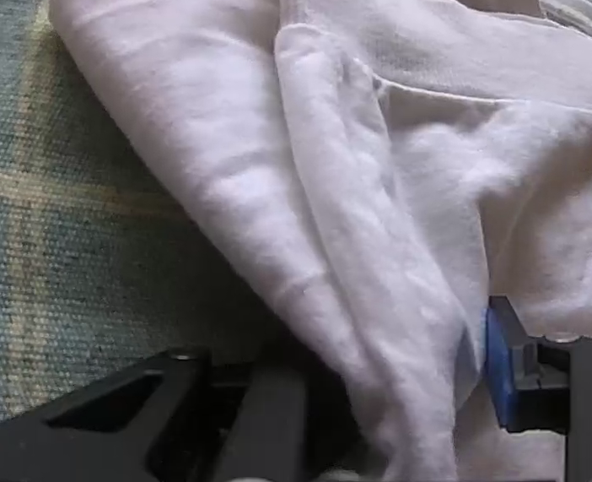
- which farther the spot at <470, 246> or the spot at <527, 59>: The spot at <527, 59>.
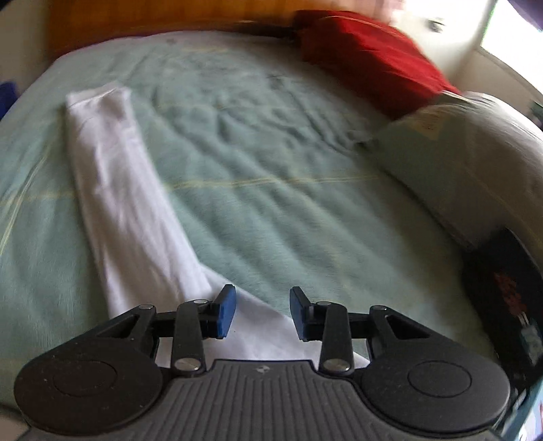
- which farther the spot at <399, 220> or the spot at <142, 206>: The spot at <399, 220>.
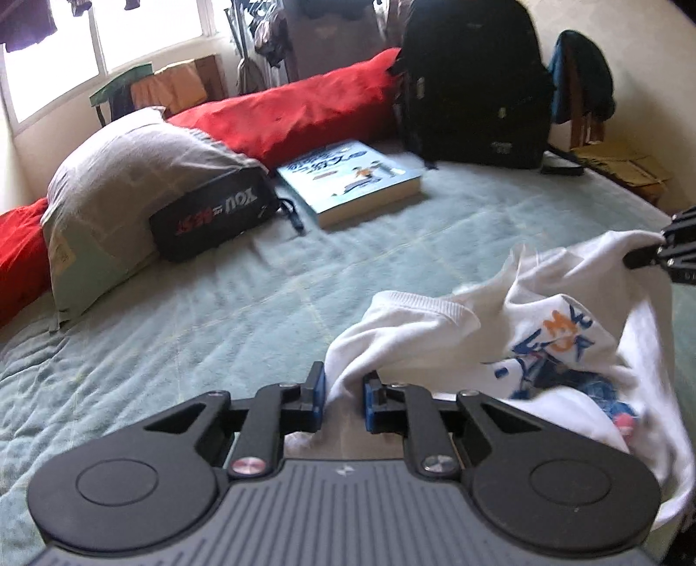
- which farther the spot at <162, 73> or the spot at <463, 246>: The spot at <162, 73>.
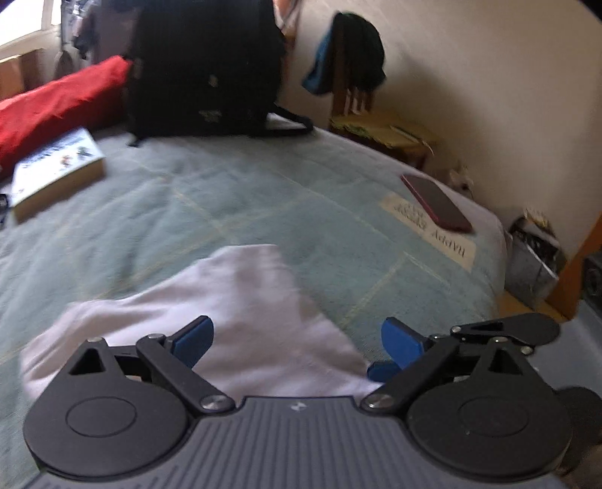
- which farther the spot at <137, 53> or the spot at <426, 72>: The spot at <426, 72>.
